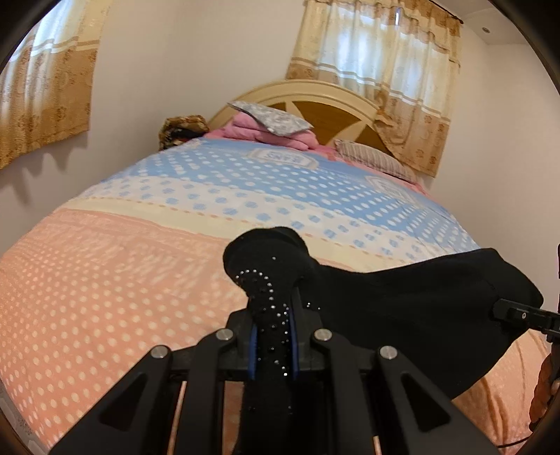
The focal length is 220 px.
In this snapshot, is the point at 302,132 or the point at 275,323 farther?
the point at 302,132

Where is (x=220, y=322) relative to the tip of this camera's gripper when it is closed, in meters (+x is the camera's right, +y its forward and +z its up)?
(-0.060, 0.095, -0.060)

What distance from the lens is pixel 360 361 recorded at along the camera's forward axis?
6.7 centimetres

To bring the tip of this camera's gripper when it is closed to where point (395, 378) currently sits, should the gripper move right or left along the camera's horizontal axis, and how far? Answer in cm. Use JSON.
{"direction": "right", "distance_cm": 4.1}

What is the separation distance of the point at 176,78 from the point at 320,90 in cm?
128.3

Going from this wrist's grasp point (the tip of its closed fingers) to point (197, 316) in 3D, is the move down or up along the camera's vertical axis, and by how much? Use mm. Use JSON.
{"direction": "down", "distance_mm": 54}

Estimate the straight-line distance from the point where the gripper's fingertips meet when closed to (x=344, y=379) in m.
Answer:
0.08

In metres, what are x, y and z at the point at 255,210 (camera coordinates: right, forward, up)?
(-0.039, 0.459, 0.061)

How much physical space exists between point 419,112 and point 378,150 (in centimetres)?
61.6

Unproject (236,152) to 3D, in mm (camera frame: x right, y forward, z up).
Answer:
(-161, 876, 379)

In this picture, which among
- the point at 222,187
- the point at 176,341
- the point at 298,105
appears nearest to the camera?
the point at 176,341

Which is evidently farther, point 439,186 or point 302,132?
point 439,186

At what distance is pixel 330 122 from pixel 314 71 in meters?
0.47

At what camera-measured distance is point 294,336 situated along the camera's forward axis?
8.1 centimetres

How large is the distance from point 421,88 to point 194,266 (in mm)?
2121

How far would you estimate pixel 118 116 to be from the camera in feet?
3.30

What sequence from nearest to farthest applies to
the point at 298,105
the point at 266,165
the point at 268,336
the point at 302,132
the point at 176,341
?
the point at 268,336 < the point at 176,341 < the point at 266,165 < the point at 302,132 < the point at 298,105

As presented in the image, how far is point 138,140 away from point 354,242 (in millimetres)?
1710

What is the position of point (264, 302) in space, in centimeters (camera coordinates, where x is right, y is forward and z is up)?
(-0.4, 9.7, -2.9)

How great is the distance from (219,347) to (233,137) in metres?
1.31

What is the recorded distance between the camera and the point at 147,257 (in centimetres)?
28.0

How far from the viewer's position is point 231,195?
0.50m

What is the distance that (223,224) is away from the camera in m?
0.39

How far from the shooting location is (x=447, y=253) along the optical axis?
492 millimetres

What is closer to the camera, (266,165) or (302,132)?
(266,165)

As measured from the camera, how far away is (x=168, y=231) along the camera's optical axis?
341 mm

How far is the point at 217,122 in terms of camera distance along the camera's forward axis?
1544 millimetres
